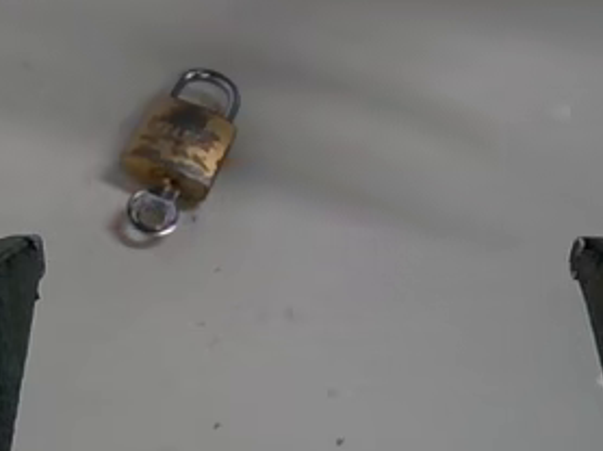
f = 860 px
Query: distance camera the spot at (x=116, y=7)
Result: 229 millimetres
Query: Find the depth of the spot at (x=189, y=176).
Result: 197 millimetres
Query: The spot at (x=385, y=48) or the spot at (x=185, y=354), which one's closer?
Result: the spot at (x=185, y=354)
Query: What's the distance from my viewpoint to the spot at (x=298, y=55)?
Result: 236 millimetres
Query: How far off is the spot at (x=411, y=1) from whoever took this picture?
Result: 264 millimetres
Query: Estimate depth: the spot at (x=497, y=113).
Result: 242 millimetres
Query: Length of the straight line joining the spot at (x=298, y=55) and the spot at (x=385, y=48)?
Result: 27 millimetres
